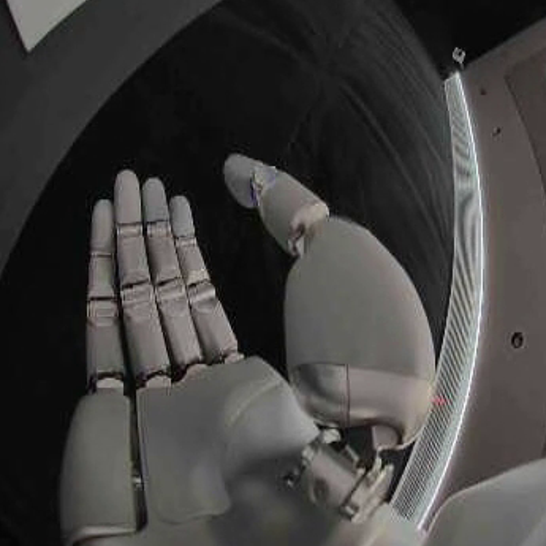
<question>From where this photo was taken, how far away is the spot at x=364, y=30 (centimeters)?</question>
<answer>about 89.2 cm</answer>
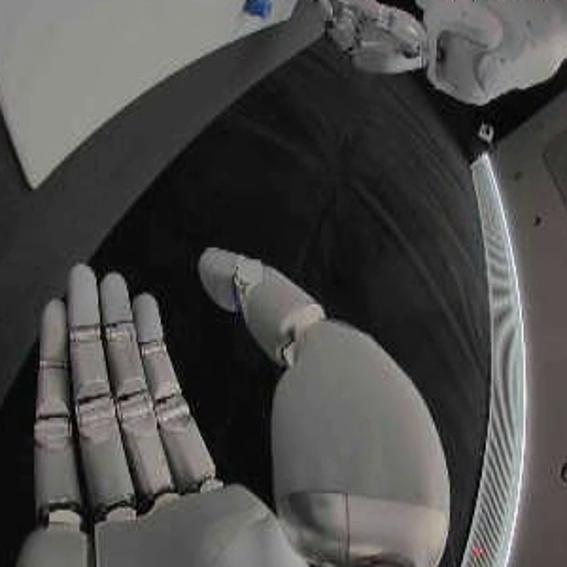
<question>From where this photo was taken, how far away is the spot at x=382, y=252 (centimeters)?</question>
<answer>about 88.4 cm</answer>
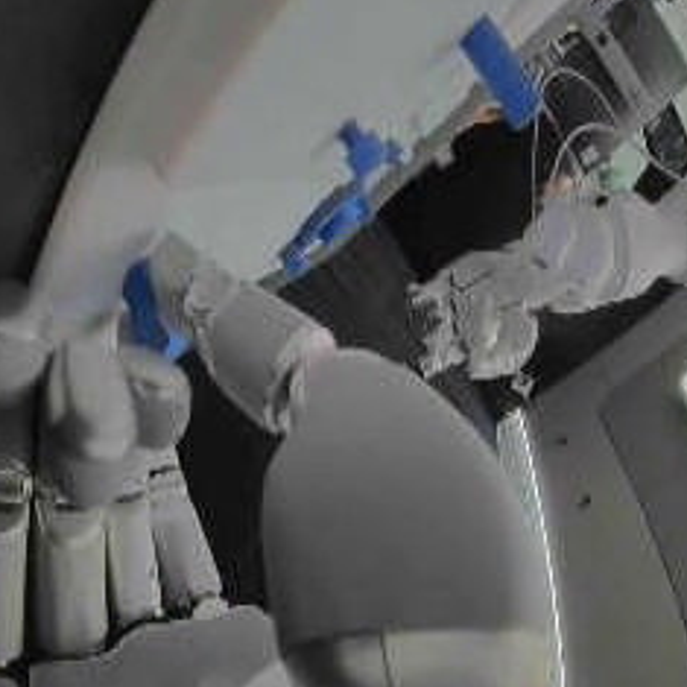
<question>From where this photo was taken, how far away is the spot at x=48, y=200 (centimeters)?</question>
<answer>about 6.6 cm</answer>
